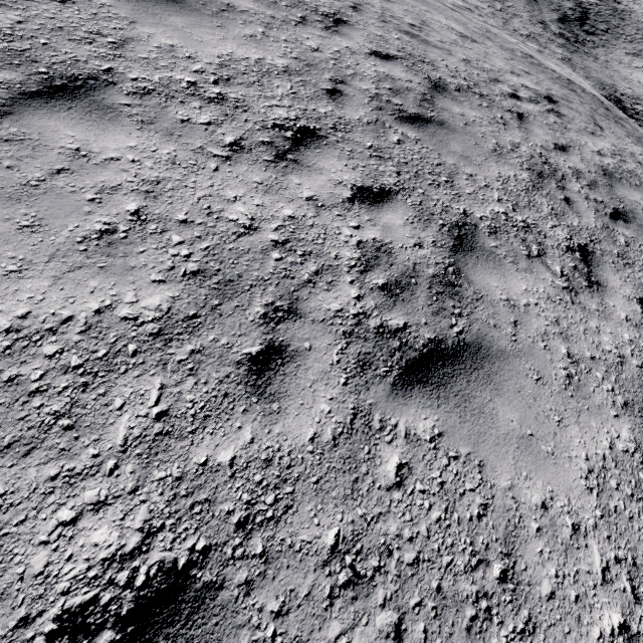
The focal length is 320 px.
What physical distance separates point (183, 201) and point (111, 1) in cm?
341

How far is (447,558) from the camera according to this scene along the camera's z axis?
6.27ft

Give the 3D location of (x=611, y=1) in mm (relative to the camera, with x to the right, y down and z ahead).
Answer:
(61025, -67370, 67688)

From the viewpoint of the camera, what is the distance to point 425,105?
5281 millimetres

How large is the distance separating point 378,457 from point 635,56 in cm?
9286

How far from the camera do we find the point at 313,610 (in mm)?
1589

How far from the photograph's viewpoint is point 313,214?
3.02 metres

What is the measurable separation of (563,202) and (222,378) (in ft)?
19.6

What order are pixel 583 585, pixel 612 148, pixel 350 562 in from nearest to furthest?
1. pixel 350 562
2. pixel 583 585
3. pixel 612 148

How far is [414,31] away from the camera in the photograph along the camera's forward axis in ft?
24.4

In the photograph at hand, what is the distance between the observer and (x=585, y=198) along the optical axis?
221 inches

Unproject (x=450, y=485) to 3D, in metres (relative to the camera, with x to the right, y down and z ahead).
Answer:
(0.86, 1.09, 2.14)

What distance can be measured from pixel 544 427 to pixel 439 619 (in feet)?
5.51

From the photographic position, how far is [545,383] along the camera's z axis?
2.92 meters

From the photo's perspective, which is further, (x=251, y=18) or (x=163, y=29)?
(x=251, y=18)

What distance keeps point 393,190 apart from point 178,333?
2860mm

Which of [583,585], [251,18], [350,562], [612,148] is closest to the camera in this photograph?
[350,562]

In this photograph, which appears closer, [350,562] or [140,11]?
[350,562]

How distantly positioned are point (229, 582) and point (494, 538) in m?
1.65

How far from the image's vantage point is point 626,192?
6.56 m

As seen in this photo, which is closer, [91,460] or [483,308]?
[91,460]

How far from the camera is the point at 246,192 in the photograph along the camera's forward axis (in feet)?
9.47

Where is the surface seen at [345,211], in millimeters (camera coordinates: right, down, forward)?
(235, -1094, 3197)
